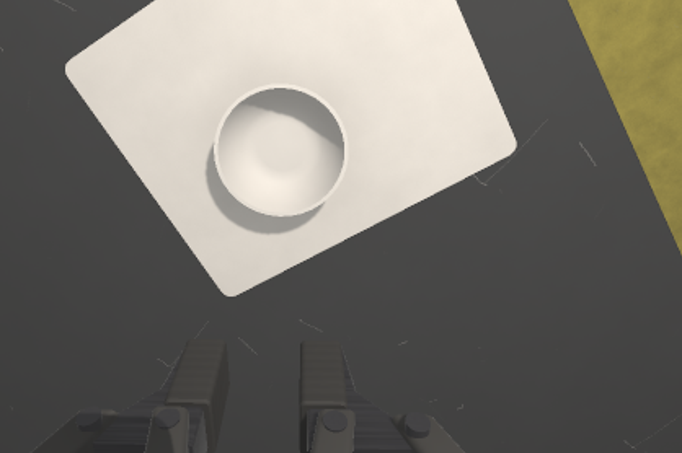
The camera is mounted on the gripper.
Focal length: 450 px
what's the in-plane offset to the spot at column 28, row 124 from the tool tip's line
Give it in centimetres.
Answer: Left by 21.5 cm; up by 0.4 cm
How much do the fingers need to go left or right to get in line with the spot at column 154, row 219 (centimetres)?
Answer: Left by 12.0 cm
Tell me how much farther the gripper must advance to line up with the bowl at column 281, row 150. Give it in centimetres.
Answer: Approximately 26.3 cm
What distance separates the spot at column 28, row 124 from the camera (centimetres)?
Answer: Approximately 36.5 cm
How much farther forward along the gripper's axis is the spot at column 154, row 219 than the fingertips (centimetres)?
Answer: Approximately 26.6 cm
